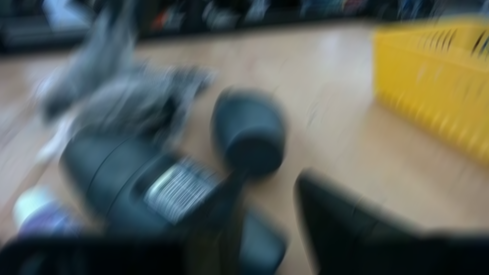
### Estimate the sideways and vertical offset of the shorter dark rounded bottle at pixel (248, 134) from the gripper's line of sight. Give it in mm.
Left: 9 mm and up: 14 mm

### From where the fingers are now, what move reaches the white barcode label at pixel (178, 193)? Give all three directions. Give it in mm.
Left: 38 mm, down: 2 mm and back: 7 mm

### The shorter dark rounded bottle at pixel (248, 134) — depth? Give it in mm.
About 124 mm

